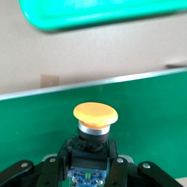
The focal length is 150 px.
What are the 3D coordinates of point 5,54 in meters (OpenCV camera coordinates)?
(-0.131, -0.059, 0.232)

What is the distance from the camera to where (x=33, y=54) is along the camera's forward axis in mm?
232

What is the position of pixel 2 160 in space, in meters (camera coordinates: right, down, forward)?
(-0.115, 0.084, 0.194)

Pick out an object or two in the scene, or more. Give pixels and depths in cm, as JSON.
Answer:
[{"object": "orange-capped button", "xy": [94, 117], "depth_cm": 12.9}]

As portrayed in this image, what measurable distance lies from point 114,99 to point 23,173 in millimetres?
112

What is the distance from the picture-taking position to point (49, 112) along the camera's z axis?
179 millimetres

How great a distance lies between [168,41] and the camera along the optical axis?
0.739ft

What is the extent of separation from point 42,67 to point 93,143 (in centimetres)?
15.6

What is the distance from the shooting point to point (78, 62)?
0.234 m

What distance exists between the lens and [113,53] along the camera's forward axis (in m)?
0.231

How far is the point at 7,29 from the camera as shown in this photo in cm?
22.4

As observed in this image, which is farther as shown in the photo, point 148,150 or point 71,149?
point 148,150

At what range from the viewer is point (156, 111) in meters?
0.179

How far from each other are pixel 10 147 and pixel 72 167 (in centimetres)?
10.1

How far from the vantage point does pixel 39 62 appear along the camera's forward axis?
23.5cm

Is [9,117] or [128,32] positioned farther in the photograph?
[128,32]

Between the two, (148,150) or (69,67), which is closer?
(148,150)

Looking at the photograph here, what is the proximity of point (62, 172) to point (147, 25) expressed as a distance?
0.219 metres
